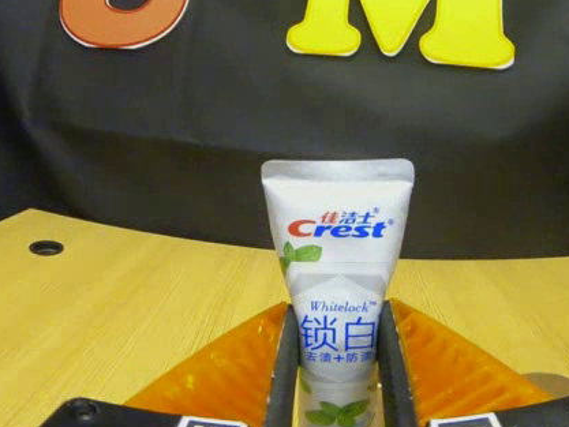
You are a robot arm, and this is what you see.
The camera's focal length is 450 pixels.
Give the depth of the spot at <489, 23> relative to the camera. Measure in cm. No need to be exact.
roughly 50 centimetres

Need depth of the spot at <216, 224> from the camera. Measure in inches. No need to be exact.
roughly 25 inches

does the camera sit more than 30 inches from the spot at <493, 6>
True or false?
false

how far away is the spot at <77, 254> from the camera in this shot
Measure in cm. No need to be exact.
roughly 52 centimetres

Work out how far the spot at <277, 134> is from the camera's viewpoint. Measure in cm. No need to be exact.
roughly 58 centimetres

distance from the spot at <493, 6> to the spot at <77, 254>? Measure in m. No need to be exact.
roughly 0.68 metres

